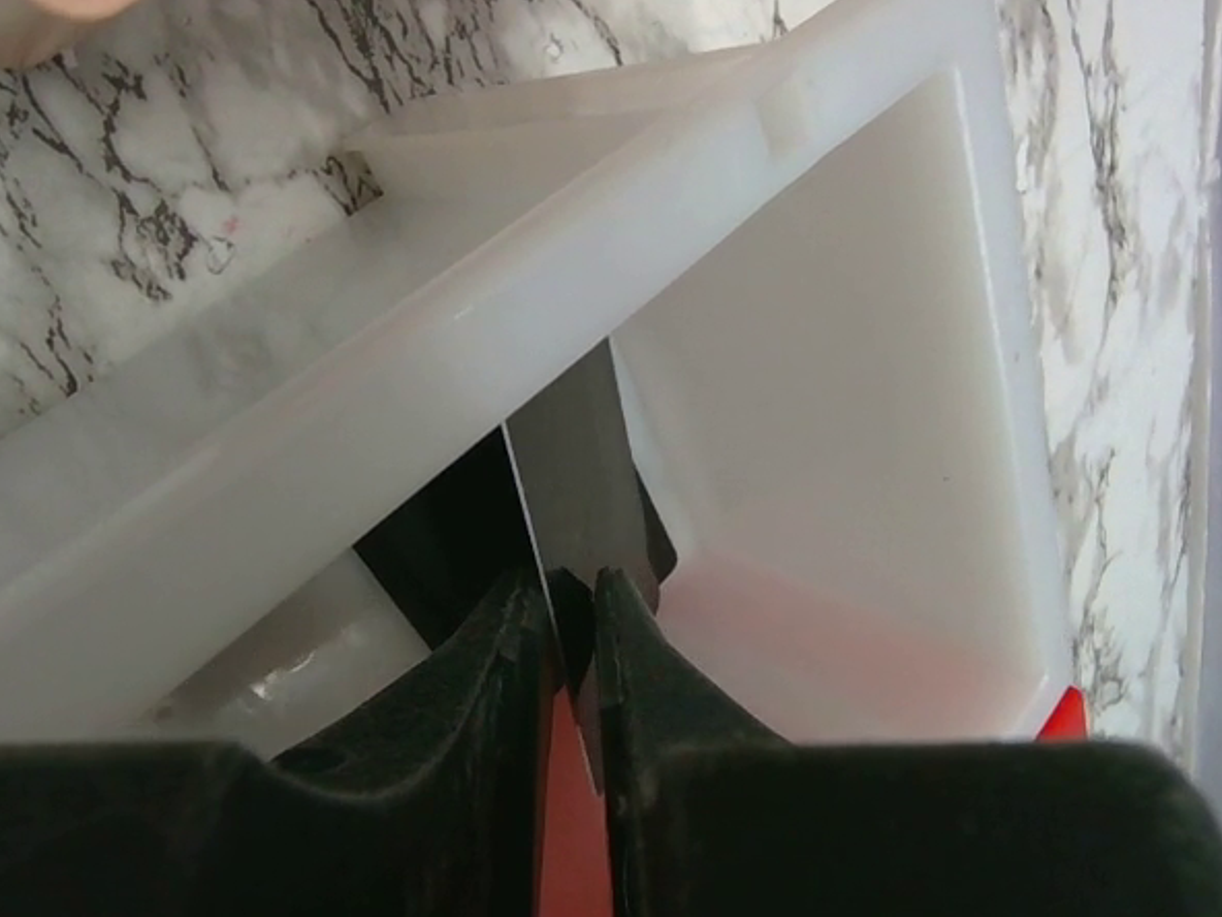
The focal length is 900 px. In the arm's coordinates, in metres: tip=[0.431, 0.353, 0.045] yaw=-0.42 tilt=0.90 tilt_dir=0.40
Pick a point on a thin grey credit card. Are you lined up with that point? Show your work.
Thin grey credit card: pixel (581, 467)
Where the gripper would land, going straight down: (493, 550)
Error right in the picture ≈ 0.006 m
Error up in the picture ≈ 0.019 m
Picture right, in the arm's axes = (cos(yaw), sin(yaw)) = (cos(-0.42), sin(-0.42)) = (0.913, -0.408)
Picture up, in the arm's axes = (-sin(yaw), cos(yaw)) = (0.408, 0.913)
Move = error right × picture right + error up × picture up = 0.006 × (0.913, -0.408) + 0.019 × (0.408, 0.913) = (0.013, 0.015) m
Target = tip + move = (0.431, 0.353) + (0.013, 0.015) = (0.444, 0.368) m
Length of the move = √(0.013² + 0.015²) = 0.01985 m
Lined up (within 0.02 m)? 0.01985 < 0.02, so yes
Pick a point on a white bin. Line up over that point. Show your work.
White bin: pixel (797, 387)
Where the gripper would land, going straight down: (493, 550)
Error right in the picture ≈ 0.027 m
Error up in the picture ≈ 0.033 m
Picture right, in the arm's axes = (cos(yaw), sin(yaw)) = (cos(-0.42), sin(-0.42)) = (0.913, -0.408)
Picture up, in the arm's axes = (-sin(yaw), cos(yaw)) = (0.408, 0.913)
Move = error right × picture right + error up × picture up = 0.027 × (0.913, -0.408) + 0.033 × (0.408, 0.913) = (0.038, 0.019) m
Target = tip + move = (0.431, 0.353) + (0.038, 0.019) = (0.469, 0.372) m
Length of the move = √(0.038² + 0.019²) = 0.042 m
Lined up before the move (within 0.02 m)? 0.042 ≥ 0.02, so no
